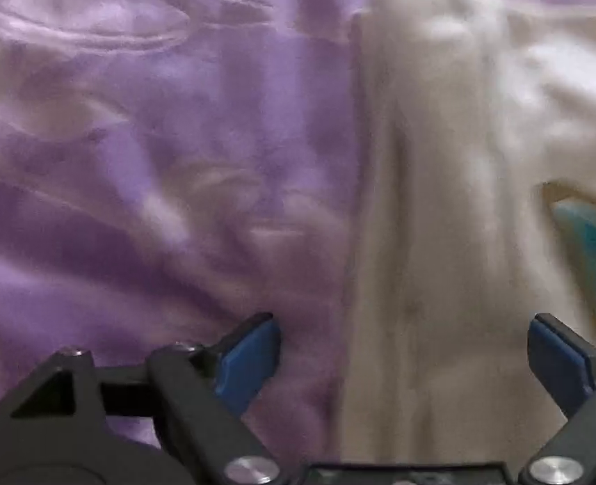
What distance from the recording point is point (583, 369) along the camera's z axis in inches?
3.69

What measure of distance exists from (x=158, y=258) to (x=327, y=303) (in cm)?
6.0

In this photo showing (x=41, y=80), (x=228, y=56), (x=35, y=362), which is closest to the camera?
(x=35, y=362)

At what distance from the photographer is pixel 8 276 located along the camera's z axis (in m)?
0.158

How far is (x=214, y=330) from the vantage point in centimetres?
16.9

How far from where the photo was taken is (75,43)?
0.601 feet

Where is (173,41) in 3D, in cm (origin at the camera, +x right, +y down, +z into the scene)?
(-5.3, -7.8, 19.5)

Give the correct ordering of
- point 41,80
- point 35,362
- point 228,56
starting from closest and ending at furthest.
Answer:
1. point 35,362
2. point 41,80
3. point 228,56

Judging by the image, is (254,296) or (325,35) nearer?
(254,296)

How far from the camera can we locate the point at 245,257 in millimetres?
178

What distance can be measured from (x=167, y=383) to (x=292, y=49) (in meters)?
0.160

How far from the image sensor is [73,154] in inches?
6.81

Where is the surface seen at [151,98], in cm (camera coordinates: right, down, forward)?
(-5.7, -5.2, 18.6)

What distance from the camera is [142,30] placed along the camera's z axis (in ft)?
0.631

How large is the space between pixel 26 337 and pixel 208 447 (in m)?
0.114

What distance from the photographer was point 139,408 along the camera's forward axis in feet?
0.322

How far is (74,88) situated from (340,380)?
5.63 inches

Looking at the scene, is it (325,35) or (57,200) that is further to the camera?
(325,35)

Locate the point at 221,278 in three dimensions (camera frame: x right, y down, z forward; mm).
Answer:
(-26, 12, 174)

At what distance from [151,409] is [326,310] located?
0.091 meters

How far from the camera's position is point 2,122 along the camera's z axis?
0.551 ft

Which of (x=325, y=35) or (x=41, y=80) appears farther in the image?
(x=325, y=35)

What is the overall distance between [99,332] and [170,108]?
0.084m
